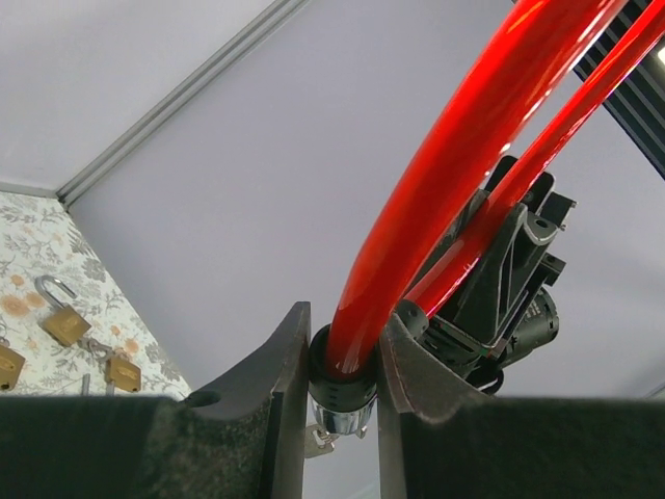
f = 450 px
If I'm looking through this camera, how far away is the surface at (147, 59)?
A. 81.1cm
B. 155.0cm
A
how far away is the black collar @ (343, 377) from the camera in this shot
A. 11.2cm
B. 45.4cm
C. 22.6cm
A
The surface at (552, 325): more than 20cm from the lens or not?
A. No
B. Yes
B
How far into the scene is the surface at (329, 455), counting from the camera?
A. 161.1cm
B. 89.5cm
B
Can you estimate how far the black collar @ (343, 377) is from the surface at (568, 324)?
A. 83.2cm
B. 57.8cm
A
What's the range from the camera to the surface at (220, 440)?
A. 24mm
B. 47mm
B
